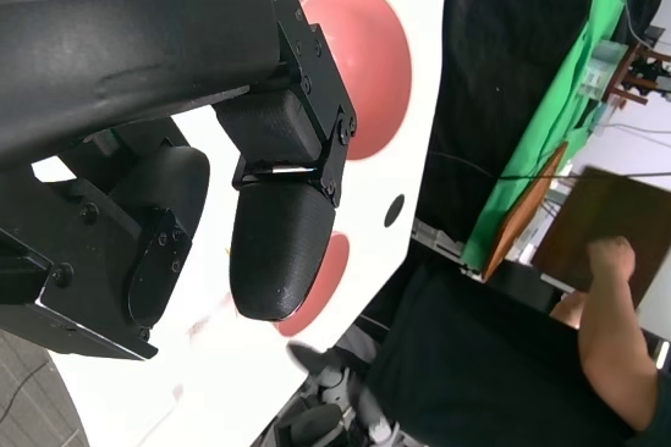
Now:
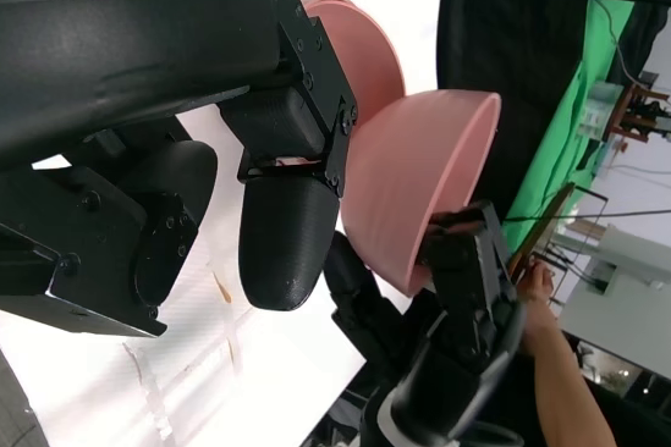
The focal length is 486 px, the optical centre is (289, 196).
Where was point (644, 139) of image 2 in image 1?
[643, 100]
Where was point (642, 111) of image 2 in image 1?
[644, 70]
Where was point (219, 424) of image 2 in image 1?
[222, 373]
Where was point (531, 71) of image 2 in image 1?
[535, 30]
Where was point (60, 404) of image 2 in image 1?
[78, 361]
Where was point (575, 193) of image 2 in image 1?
[569, 151]
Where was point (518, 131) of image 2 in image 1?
[519, 91]
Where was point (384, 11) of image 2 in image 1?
out of view
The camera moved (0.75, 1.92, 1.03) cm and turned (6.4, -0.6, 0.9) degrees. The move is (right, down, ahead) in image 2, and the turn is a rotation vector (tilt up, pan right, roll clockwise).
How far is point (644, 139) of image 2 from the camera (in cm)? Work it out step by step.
In image 1: (643, 100)
Lens distortion: small
Without the rotation = (643, 100) rotated by (-6.4, 0.6, -0.9) degrees = (644, 149)
Parallax in y = 149 - 139 = 10 px
Pixels from centre = 149 - 196 = -47 px
Depth = (focal length × move down - pixels from centre × move ahead) / parallax = (486 × 1.92 - (-47) × 1.03) / 10 = (933.12 - (-48.41)) / 10 = 981.53 / 10 = 98.2 cm
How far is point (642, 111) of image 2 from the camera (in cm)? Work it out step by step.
In image 1: (644, 70)
Lens distortion: small
Without the rotation = (644, 70) rotated by (-6.4, 0.6, -0.9) degrees = (642, 120)
Parallax in y = 120 - 111 = 9 px, too small to triangulate
Depth by eye ≈ 114.4 cm
